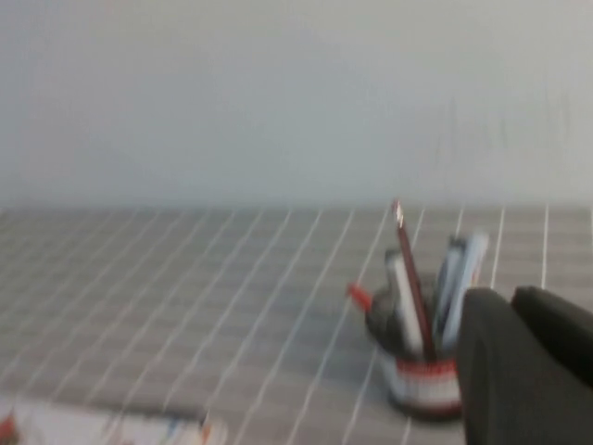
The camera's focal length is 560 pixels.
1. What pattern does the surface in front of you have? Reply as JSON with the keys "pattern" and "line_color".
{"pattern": "stripes", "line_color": "white"}
2. What is the distance between the camera and pixel column 259, row 303?
I'd say 0.684 m.
3. Please report the distance between the lens and the holder seen at column 421, row 378.
Looks like 0.446 m.
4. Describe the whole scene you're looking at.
A dark cup with a pale band holds several slim, pen-like items, including a dark red one and some whitish ones, on a grey-brown surface with light lines. Behind it is a plain, pale grey backdrop. A dark gripper part is at the lower right, and a mostly white item with colourful markings is partly visible at the lower left.
5. Tell me how far it is between the holder seen at column 421, row 378 and pixel column 259, row 303.
Somewhere around 0.277 m.
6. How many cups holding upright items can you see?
Just one
